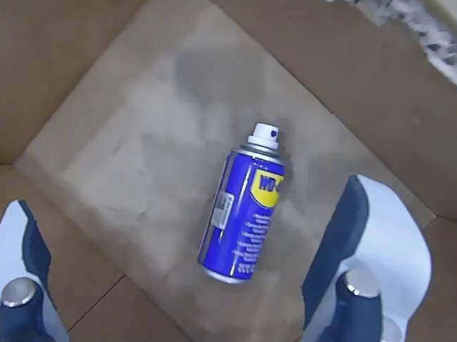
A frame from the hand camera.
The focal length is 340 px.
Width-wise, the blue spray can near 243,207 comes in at 43 mm.
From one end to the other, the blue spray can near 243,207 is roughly 116 mm.
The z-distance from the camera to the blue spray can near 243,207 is 235 mm.
